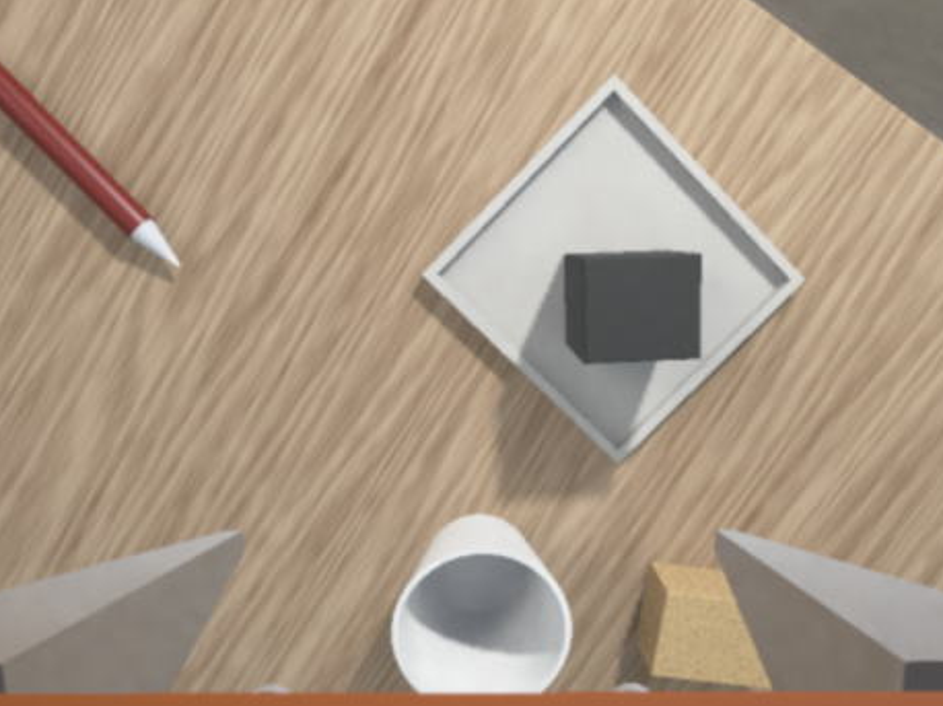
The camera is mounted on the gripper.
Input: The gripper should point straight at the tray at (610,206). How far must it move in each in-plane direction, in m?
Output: right 0.06 metres; up 0.07 metres
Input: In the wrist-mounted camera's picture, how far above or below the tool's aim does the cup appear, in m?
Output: down 0.17 metres
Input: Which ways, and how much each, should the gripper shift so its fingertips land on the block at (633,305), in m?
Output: right 0.07 metres; up 0.02 metres; forward 0.25 metres
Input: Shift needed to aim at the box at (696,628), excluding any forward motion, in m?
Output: right 0.11 metres; down 0.16 metres
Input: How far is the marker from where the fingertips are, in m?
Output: 0.39 metres
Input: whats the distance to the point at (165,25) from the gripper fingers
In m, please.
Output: 0.40 metres
